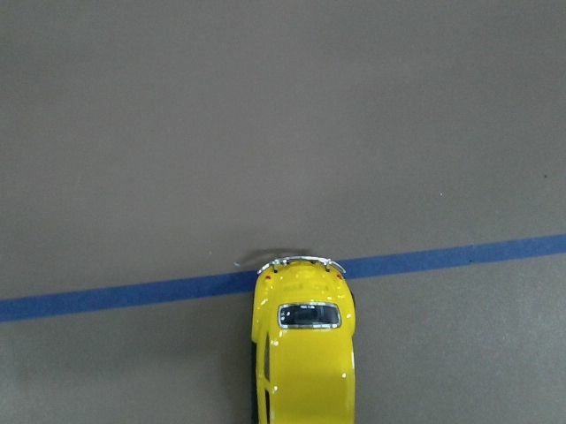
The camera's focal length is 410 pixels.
**How distant is the surface at (479, 69) from the surface at (312, 306)?**
From the surface at (312, 306) to the surface at (479, 69) it is 15.4 centimeters.

**Depth to the surface at (479, 69), please.**
The surface at (479, 69) appears at a camera distance of 21.4 centimeters.

**How far is the surface at (126, 60) away from the surface at (14, 17)?**
A string stretched from the surface at (126, 60) to the surface at (14, 17) would measure 5.7 centimeters.

**How far is the surface at (281, 197) from the surface at (484, 284)?**
A straight line from the surface at (281, 197) to the surface at (484, 284) would be 11.2 centimeters long.

**does the surface at (281, 197) sit further than 30 centimeters away from the lens**
No

**Can you tell how far the surface at (484, 284) is from the camera?**
The image puts the surface at (484, 284) at a depth of 20.7 centimeters.

**Depth reading at the surface at (14, 17)?**
Judging by eye, the surface at (14, 17) is 19.6 centimeters from the camera.

**Would you say the surface at (312, 306) sits under 12 centimeters away from the camera?**
No

